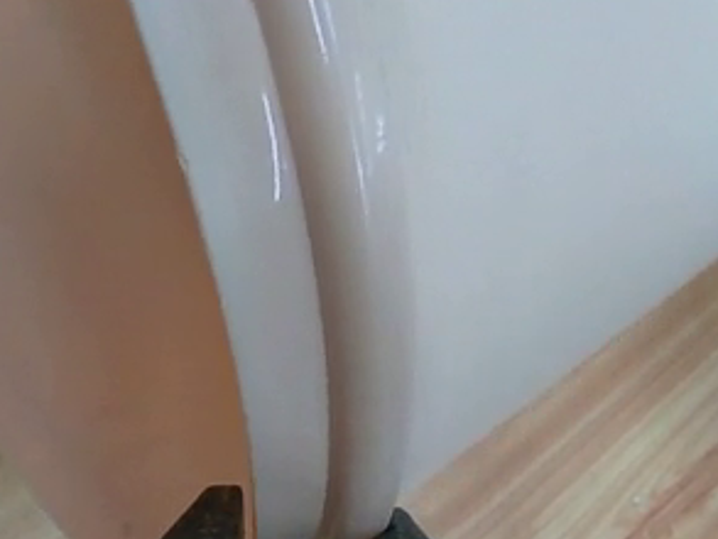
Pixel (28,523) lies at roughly 27.4 centimetres from the camera.
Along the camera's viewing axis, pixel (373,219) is 9.7 centimetres out.
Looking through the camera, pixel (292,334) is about 10.0 centimetres away.
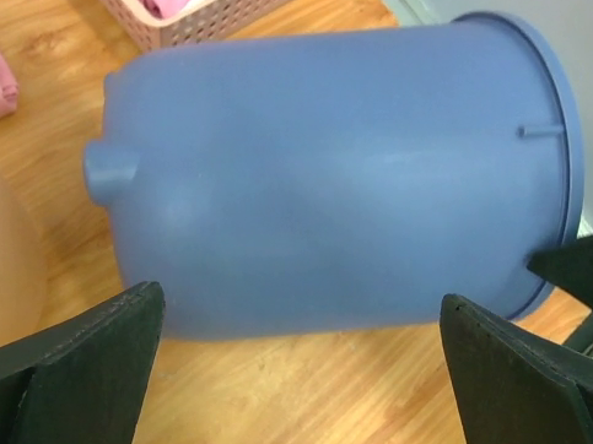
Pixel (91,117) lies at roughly 45.4 centimetres from the camera.
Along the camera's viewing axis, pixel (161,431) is 39.2 centimetres out.
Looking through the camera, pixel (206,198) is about 24.7 centimetres away.
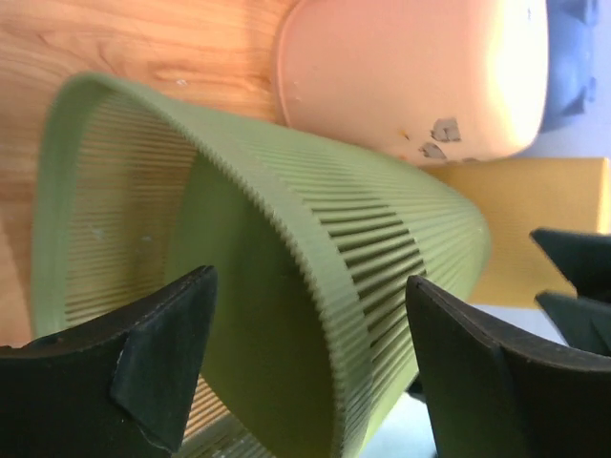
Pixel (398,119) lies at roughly 37.6 centimetres from the camera.
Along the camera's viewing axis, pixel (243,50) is 40.5 centimetres out.
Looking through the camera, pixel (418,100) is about 35.4 centimetres away.
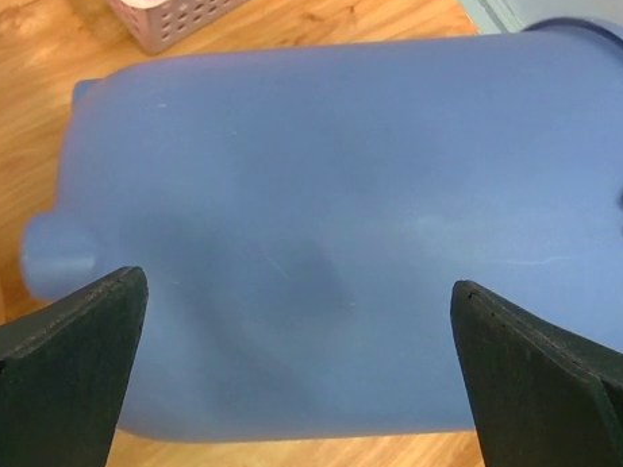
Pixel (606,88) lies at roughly 23.1 centimetres from the camera.
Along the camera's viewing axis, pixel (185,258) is 19.7 centimetres out.
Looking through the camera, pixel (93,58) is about 40.6 centimetres away.
